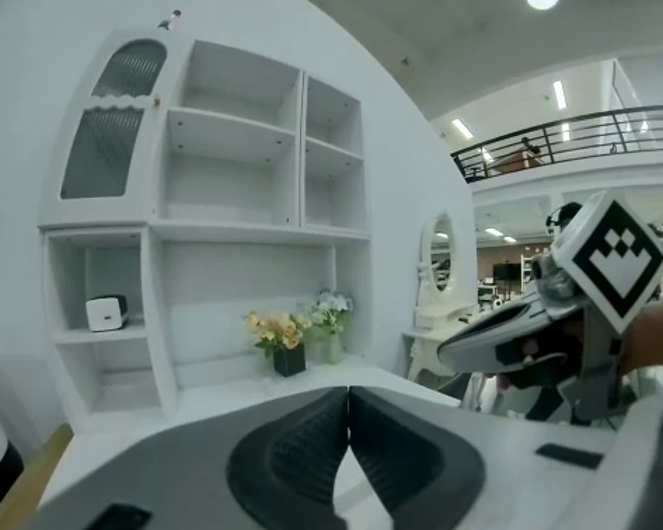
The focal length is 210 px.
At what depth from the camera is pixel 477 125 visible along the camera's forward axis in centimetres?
431.8

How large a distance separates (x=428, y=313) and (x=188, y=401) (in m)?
1.314

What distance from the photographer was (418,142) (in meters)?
1.502

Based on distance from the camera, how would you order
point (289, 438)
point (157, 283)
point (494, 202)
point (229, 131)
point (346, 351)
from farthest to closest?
point (494, 202) > point (346, 351) > point (229, 131) > point (157, 283) > point (289, 438)

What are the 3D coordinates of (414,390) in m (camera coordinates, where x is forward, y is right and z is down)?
(0.571, 0.259, 0.396)

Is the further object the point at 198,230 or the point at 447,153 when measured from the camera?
the point at 447,153

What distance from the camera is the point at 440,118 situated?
4240mm

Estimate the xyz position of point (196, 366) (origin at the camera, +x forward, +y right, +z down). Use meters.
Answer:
(0.626, -0.476, 0.348)

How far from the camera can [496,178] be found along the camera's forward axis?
326.8 centimetres

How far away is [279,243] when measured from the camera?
843 mm

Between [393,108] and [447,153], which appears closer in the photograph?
[393,108]

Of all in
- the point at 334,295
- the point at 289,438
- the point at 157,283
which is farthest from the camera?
the point at 334,295

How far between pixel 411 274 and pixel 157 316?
131.0 centimetres

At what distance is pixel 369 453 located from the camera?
3.11 inches

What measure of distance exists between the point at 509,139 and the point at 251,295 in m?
5.451

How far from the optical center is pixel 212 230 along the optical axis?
54.4cm

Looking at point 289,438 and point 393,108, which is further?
point 393,108

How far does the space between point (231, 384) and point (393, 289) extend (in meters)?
0.964

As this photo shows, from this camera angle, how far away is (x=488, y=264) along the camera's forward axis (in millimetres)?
6318

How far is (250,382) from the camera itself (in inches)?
26.19

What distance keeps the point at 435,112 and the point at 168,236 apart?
19.119ft

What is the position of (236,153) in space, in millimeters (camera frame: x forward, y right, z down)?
(704, -351, -412)

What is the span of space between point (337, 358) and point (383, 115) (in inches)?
59.26
